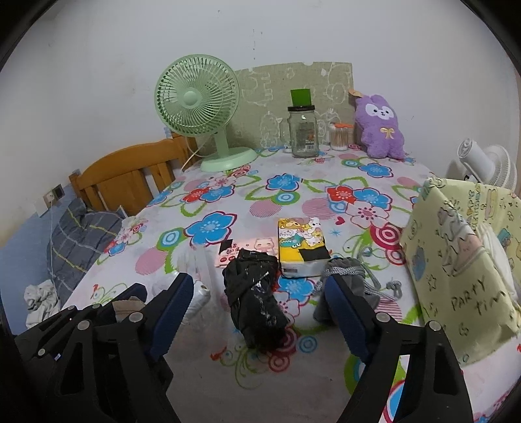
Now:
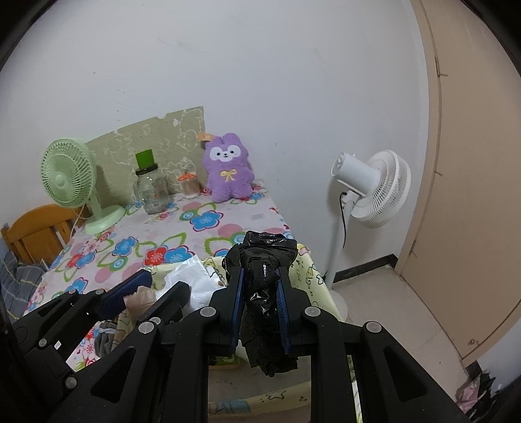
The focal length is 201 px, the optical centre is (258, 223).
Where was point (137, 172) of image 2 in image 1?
[291, 109]
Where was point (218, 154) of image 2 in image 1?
[375, 110]
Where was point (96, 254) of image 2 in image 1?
[236, 188]
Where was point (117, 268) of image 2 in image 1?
[287, 202]
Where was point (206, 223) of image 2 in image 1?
[379, 172]
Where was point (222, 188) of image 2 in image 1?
[383, 144]
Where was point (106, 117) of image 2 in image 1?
[238, 54]
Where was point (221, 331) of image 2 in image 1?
on the gripper
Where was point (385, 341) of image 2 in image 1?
on the gripper
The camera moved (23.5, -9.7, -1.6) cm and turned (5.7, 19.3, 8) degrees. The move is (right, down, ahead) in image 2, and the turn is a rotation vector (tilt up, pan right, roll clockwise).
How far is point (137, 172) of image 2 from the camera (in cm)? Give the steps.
Match in image 1: (291, 109)
Lens distortion: too large to triangulate
Estimated depth ≈ 47.7 cm
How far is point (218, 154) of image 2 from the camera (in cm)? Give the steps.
Match in image 1: (375, 110)
Lens distortion: too large to triangulate
Estimated depth ≈ 55.1 cm
